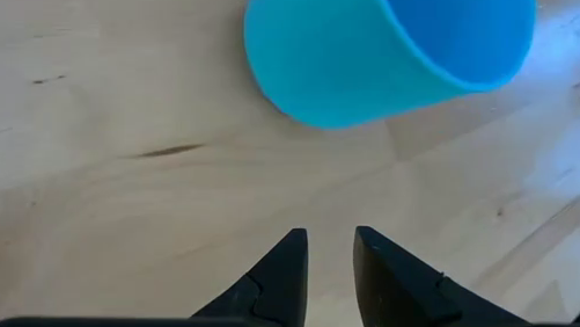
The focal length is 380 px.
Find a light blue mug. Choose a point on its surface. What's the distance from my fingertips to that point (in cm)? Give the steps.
Where the fingertips would meet: at (321, 242), depth: about 11.0 cm
Light blue mug: at (380, 38), depth: about 10.9 cm
Forward = object depth - fingertip depth = 10.9 - 11.0 = -0.1 cm
Right of the fingertips: about 1.7 cm
Down from the fingertips: about -5.9 cm
Straight-line distance = sqrt(forward^2 + right^2 + down^2) = sqrt((-0.1)^2 + 1.7^2 + (-5.9)^2) = 6.1 cm
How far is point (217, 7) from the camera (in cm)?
17.4
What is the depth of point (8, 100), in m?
0.132
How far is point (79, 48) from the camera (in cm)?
14.4
